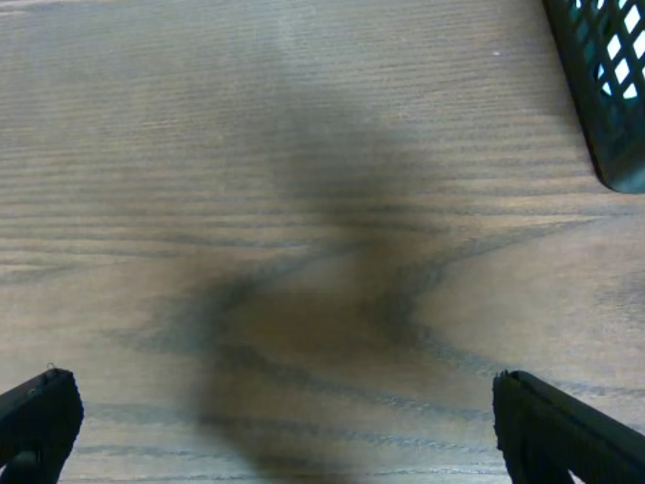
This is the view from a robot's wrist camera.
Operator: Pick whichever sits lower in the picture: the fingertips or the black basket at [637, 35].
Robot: The fingertips
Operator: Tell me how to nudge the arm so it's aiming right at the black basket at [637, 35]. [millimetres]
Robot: 140 mm right, 67 mm up
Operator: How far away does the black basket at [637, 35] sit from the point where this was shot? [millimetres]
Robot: Roughly 174 mm
